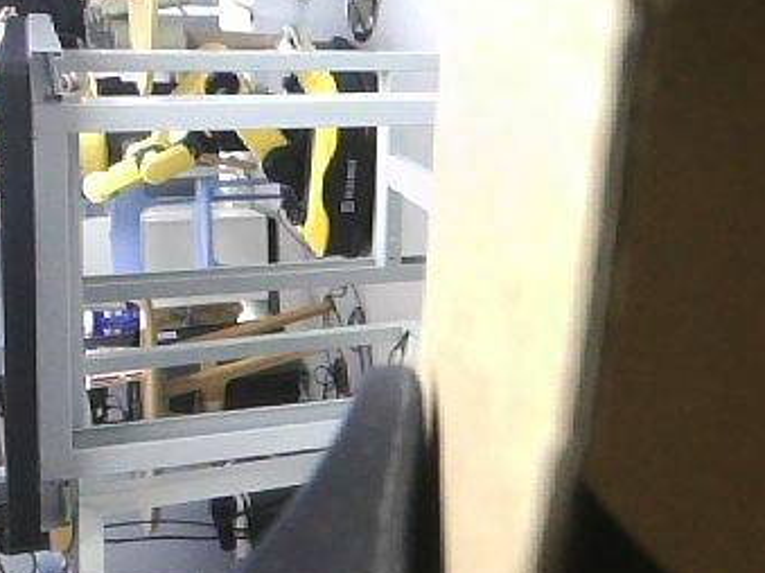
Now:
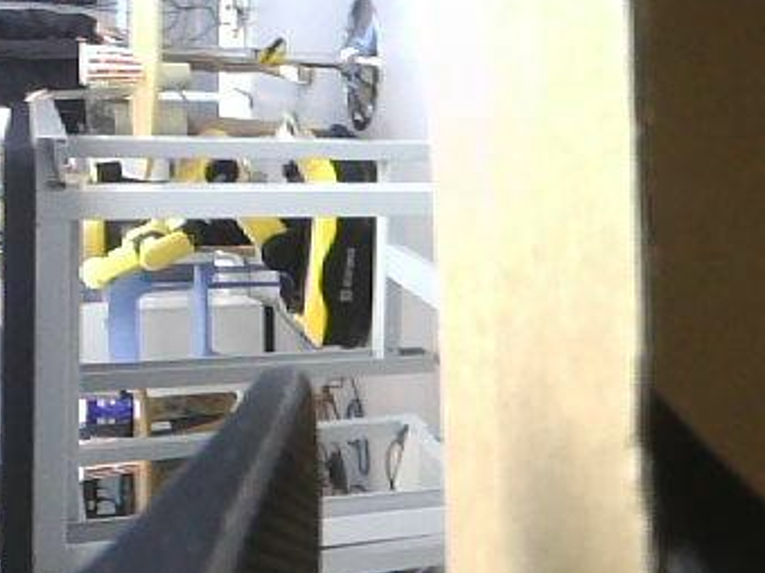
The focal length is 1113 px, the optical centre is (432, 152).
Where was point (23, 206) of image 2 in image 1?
[19, 120]
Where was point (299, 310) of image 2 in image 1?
[301, 221]
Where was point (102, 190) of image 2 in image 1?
[102, 104]
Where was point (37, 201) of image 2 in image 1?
[33, 115]
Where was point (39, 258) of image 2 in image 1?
[37, 172]
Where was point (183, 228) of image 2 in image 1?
[184, 142]
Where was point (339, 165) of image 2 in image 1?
[340, 76]
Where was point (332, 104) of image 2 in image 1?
[333, 16]
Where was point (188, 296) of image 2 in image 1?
[191, 209]
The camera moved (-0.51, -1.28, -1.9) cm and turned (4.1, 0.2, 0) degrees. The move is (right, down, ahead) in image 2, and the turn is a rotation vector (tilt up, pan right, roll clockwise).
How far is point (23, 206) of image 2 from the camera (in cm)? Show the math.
Match in image 1: (19, 120)
Lens distortion: small
Corrected for the turn = (19, 120) rotated by (-4.1, -0.2, 0) degrees = (14, 200)
Disparity in x = 14 - 23 = -9 px, too small to triangulate
Depth by eye ~ 174.6 cm
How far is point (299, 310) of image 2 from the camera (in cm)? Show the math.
Match in image 1: (301, 221)
Lens distortion: small
Corrected for the turn = (301, 221) rotated by (-4.1, -0.2, 0) degrees = (296, 301)
Disparity in y = 301 - 310 = -9 px, too small to triangulate
Depth by eye ~ 371.5 cm
